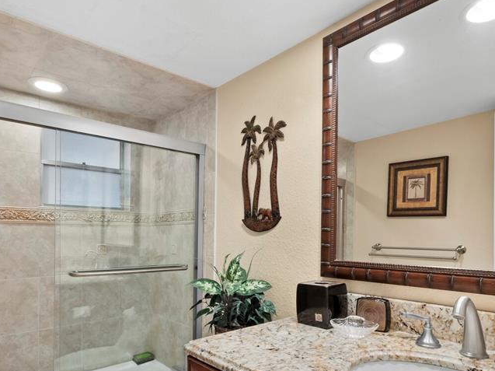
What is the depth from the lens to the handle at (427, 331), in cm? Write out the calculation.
Opposite edges: (401, 313), (440, 347)
Actual size parallel to the image plane ≈ 13.1 cm
Size in the image = sqrt((440 - 401)^2 + (347 - 313)^2) = 52 px
Focal length ≈ 320 px
Distance from the camera = focal length * actual size / size in the image = 320 * 13.1 / 52 = 80.6 cm
